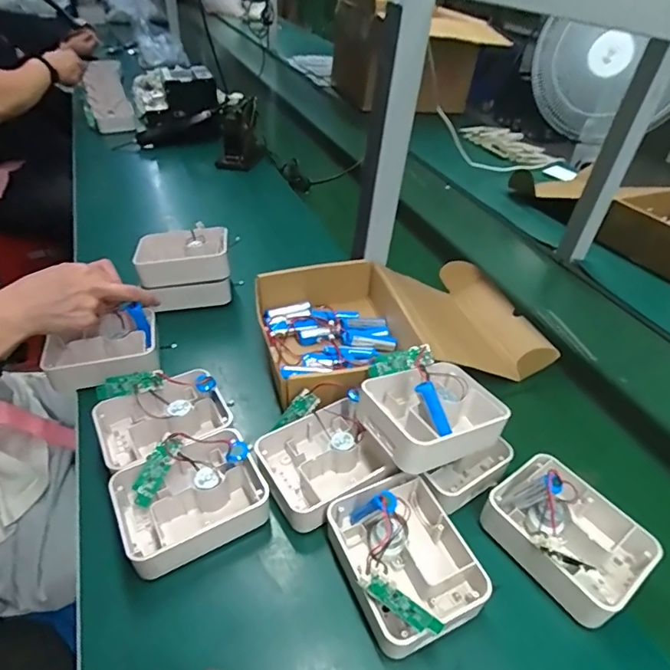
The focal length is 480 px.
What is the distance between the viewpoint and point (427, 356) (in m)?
0.515

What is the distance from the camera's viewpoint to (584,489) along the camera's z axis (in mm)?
460

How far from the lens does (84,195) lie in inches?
45.15

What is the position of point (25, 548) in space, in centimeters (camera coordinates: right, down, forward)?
(-39.0, 26.9, 60.2)

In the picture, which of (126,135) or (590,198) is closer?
(590,198)

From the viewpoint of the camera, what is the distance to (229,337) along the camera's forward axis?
0.673 metres

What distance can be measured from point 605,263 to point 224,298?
70.2 cm

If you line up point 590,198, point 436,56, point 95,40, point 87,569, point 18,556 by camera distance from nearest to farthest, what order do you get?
point 87,569 → point 18,556 → point 590,198 → point 436,56 → point 95,40

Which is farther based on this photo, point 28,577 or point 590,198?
point 590,198

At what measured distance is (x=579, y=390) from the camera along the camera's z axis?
25.63 inches

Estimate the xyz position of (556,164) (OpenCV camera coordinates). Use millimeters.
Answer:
(602, -464, 1301)

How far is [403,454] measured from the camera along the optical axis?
1.424 ft

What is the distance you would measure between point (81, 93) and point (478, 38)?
1135 millimetres

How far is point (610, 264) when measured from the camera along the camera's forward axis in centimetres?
89.6

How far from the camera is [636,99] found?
2.377 feet

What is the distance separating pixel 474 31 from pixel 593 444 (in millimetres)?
1287

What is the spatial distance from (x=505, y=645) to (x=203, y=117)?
119.6cm

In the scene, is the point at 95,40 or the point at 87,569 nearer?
the point at 87,569

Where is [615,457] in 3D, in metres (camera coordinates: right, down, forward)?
(0.338, 0.147, 0.574)

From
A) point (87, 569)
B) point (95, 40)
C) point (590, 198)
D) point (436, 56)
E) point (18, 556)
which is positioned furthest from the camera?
point (95, 40)

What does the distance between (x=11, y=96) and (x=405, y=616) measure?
1.169m

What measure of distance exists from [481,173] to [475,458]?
31.98 inches

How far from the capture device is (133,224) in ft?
3.687
